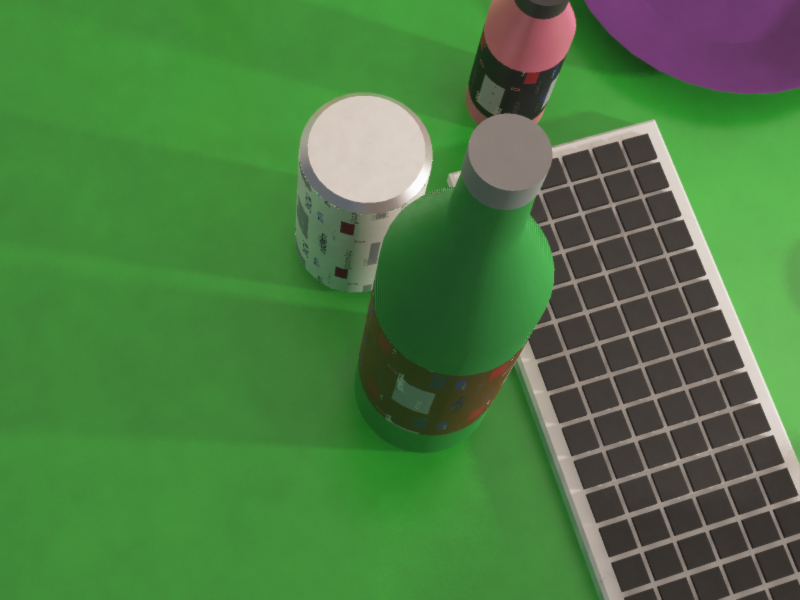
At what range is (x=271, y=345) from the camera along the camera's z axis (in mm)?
774

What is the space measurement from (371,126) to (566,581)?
264mm

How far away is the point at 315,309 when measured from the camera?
2.569 feet

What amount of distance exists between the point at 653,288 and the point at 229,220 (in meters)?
0.24

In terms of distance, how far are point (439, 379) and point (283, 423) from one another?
0.518 feet

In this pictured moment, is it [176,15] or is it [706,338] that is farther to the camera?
[176,15]

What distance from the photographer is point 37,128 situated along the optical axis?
0.81m

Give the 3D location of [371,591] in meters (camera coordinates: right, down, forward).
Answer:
(-0.015, 0.153, 0.734)

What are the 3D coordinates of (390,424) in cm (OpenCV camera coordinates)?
(-0.5, 6.5, 72.7)

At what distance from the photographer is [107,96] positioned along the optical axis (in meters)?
0.81

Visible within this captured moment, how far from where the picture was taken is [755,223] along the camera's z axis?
82.5 cm

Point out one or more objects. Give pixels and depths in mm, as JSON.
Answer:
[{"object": "bottle", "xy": [457, 293], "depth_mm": 561}]

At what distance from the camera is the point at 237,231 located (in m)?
0.79

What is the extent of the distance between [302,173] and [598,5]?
25.6 cm

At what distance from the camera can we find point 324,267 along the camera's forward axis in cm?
75.9

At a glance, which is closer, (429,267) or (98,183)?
(429,267)

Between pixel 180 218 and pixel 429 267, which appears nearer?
pixel 429 267

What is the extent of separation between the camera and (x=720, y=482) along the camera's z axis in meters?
0.75
